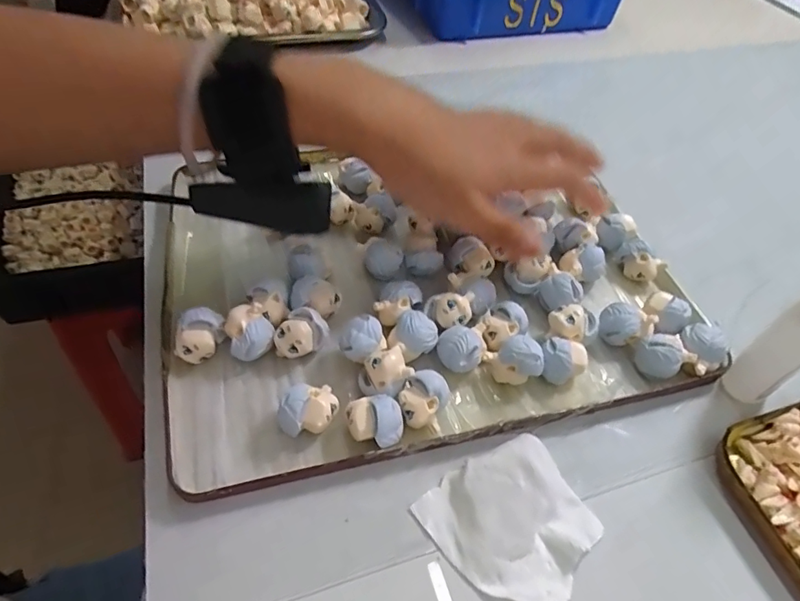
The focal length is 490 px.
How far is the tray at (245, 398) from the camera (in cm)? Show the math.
Edges: (161, 366), (724, 369)
Real size ≈ 33.6 cm
Size in pixels = √((724 − 161)² + (369 − 366)²) = 563 px
Depth = focal length × real size / size in pixels = 490 × 33.6 / 563 = 29.2 cm
